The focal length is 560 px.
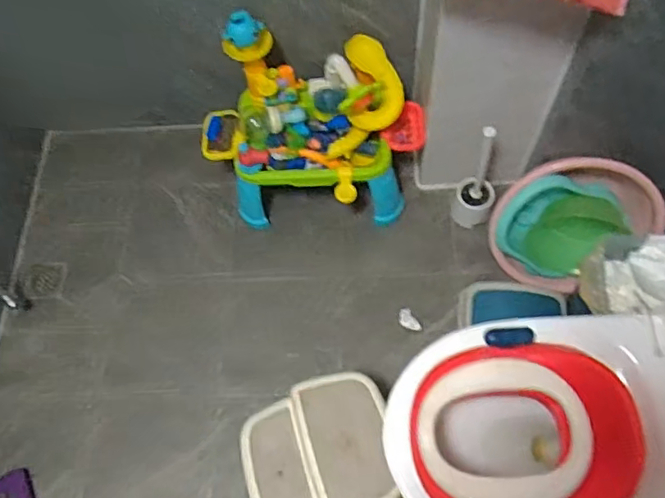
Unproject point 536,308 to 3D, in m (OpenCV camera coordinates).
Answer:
(0.460, 0.135, 1.256)

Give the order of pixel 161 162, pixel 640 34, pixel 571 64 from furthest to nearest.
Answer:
1. pixel 161 162
2. pixel 571 64
3. pixel 640 34

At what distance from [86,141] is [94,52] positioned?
22.4cm

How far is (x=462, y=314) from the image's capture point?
1289 mm

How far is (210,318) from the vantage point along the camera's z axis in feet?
4.529

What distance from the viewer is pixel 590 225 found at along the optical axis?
1.204 m

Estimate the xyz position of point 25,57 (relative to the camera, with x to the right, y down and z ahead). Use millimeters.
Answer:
(-740, -460, 1361)

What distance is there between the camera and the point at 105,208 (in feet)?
4.774

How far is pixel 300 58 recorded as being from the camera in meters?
1.288

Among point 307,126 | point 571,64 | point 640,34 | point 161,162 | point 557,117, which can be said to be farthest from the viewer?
point 161,162

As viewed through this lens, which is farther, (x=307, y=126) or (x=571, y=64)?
(x=307, y=126)

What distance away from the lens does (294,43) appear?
126.4 cm

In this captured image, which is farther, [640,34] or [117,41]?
[117,41]

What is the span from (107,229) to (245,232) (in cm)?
35.4

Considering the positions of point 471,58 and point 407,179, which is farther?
point 407,179

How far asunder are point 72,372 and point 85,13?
2.839 feet

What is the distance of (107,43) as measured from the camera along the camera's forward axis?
4.671ft

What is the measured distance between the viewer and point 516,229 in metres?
1.240

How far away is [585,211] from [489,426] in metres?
0.512

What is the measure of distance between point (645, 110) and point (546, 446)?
650 millimetres

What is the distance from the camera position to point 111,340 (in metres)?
1.348

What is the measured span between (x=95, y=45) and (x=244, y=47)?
479 mm

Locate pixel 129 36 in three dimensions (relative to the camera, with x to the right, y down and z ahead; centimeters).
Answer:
(-51.5, -54.0, 143.2)
